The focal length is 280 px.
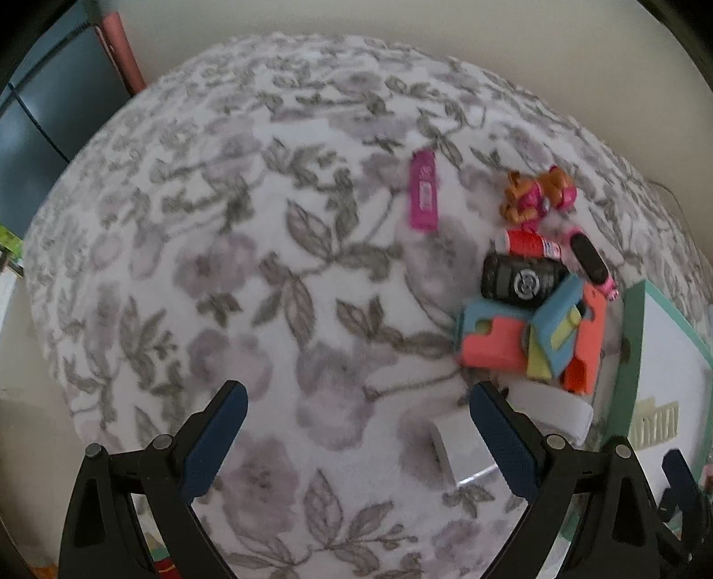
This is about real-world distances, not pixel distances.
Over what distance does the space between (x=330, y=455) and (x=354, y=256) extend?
12.9cm

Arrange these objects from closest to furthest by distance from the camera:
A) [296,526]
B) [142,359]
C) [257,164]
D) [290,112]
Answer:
[296,526] < [142,359] < [257,164] < [290,112]

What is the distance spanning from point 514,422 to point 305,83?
1.294 ft

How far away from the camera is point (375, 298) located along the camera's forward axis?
178 mm

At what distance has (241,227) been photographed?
19.9cm

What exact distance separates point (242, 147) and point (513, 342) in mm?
281

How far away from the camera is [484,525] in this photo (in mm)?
120

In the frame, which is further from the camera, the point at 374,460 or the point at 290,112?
the point at 290,112

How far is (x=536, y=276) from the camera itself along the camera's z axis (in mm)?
147

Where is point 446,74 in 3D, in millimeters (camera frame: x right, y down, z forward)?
(125, -307, 293)

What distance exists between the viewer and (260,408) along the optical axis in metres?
0.15

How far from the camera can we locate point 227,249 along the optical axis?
0.633 feet

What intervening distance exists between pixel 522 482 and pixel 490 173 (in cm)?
24.1

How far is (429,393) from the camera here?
0.16m

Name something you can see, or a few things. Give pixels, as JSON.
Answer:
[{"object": "dark cabinet", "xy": [36, 121]}]

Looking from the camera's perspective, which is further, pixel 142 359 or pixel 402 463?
pixel 142 359

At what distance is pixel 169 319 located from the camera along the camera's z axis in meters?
0.17

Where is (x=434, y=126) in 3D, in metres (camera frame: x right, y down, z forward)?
(0.075, -0.158, 0.228)
